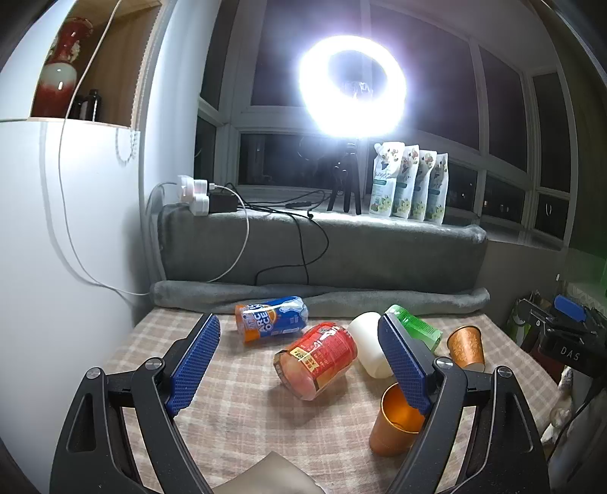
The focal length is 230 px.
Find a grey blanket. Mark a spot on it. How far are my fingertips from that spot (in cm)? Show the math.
Where the fingertips would meet: pixel (298, 314), depth ≈ 13.1 cm
Grey blanket: pixel (192, 295), depth ≈ 44.6 cm
Ahead = object depth - fingertip depth = 44.6 - 13.1 = 31.5 cm
Right of the fingertips ≈ -22.1 cm
Down from the fingertips ≈ 5.4 cm
Total distance = √(ahead² + right² + down²) = √(31.5² + (-22.1)² + 5.4²) = 38.9 cm
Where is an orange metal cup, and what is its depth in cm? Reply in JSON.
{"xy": [464, 344], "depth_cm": 30.4}
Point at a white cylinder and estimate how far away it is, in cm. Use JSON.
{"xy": [363, 328], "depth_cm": 34.9}
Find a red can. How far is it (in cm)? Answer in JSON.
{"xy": [323, 354], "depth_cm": 27.5}
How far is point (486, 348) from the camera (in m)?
0.35
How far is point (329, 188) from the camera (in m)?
1.25
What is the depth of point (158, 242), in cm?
45.8
